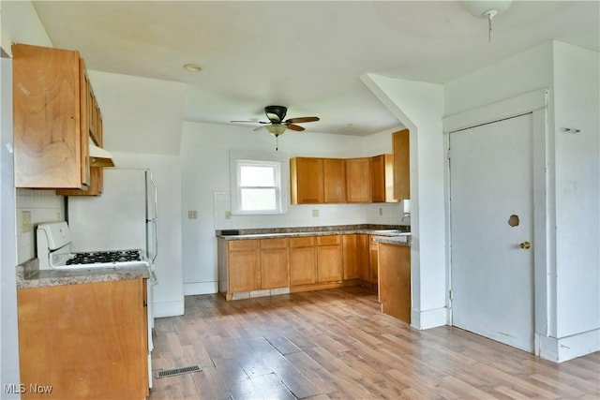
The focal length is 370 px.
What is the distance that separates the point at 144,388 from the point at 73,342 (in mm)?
485

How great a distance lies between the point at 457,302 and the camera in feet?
12.1

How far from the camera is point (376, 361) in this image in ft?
9.57

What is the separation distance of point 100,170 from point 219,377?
221 centimetres

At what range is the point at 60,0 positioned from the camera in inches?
85.4

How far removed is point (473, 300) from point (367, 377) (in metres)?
1.49

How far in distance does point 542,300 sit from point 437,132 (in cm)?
180

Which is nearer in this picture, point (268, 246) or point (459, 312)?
point (459, 312)

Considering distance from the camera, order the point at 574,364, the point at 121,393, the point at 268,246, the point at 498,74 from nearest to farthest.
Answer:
1. the point at 121,393
2. the point at 574,364
3. the point at 498,74
4. the point at 268,246

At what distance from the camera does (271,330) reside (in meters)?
3.71

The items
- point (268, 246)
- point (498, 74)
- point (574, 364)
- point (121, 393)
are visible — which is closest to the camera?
point (121, 393)

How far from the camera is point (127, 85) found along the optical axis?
11.4 ft

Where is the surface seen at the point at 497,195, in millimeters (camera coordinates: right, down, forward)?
(1749, -42, 3297)

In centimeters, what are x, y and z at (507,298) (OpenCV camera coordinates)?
(179, 85, 321)

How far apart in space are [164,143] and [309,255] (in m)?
2.51

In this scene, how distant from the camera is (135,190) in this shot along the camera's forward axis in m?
3.81

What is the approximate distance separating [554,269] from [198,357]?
2897mm

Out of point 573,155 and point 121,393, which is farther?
point 573,155

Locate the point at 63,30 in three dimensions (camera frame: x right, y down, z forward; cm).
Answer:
(-160, -115, 252)

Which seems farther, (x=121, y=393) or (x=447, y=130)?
(x=447, y=130)

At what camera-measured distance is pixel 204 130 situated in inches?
212

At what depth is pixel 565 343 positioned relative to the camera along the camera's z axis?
9.34ft

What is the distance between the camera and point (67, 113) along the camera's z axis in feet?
6.14
